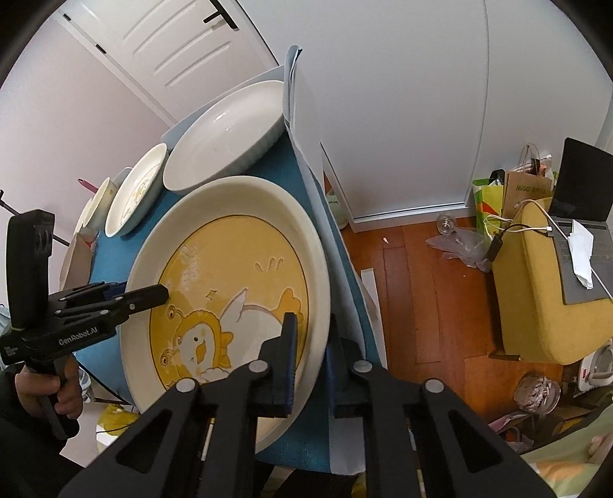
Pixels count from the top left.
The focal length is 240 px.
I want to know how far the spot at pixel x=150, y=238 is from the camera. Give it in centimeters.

~17.5 centimeters.

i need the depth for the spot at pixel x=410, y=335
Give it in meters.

~0.643 meters.

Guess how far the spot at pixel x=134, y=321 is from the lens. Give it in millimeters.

~162 millimeters.

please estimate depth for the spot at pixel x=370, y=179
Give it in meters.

~0.628 meters.

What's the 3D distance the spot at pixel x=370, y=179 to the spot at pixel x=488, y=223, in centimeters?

~36.2 centimeters.

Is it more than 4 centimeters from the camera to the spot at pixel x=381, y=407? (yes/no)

Yes.

